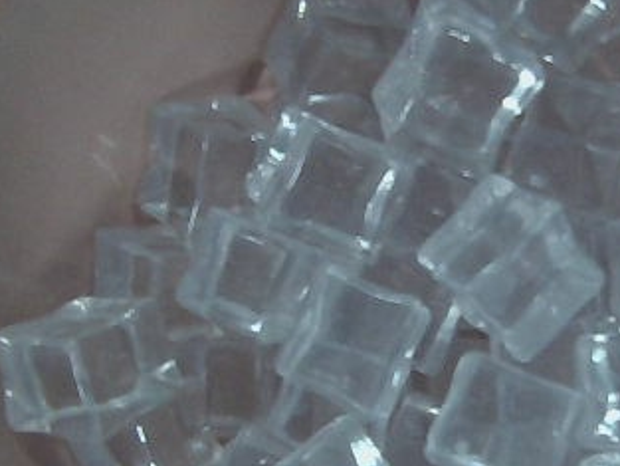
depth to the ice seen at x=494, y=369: 16 cm.
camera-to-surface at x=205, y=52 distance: 18 cm.
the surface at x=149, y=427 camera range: 17 cm.
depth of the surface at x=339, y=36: 18 cm.
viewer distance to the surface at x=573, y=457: 15 cm.
